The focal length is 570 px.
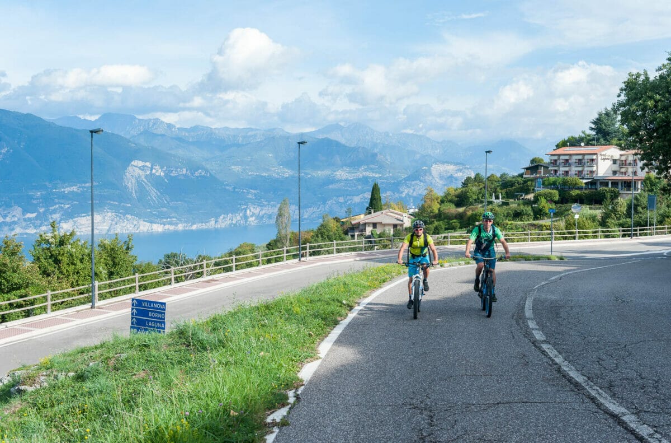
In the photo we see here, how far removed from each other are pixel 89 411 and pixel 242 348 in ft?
6.12

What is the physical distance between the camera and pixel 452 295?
44.8 ft

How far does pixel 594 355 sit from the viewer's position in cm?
729

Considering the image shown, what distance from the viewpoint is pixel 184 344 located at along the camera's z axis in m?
8.84

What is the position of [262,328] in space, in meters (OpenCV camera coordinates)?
(-1.10, 1.61, 8.61)

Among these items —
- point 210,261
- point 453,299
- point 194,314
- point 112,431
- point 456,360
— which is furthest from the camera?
point 210,261

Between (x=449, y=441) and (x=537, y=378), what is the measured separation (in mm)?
2141

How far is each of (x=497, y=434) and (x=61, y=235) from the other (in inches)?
2062

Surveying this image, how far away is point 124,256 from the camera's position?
55438 millimetres

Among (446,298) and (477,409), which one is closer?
(477,409)

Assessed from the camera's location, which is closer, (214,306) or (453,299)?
(453,299)

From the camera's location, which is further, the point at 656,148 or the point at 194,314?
the point at 656,148

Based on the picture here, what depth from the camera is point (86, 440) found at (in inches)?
191

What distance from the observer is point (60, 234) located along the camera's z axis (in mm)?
50844

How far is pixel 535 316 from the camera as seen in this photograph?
410 inches

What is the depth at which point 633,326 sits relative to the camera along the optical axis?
31.0ft

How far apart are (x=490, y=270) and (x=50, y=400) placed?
7.50 metres

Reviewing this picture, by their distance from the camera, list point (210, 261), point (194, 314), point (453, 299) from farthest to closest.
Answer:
point (210, 261), point (194, 314), point (453, 299)

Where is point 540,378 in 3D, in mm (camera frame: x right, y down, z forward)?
(2232, 1701, 6199)

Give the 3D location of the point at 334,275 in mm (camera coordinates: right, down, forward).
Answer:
(-34, 2213, 23281)

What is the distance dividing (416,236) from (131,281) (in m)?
40.1

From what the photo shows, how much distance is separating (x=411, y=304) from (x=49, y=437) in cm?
652

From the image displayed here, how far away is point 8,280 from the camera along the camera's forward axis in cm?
4147
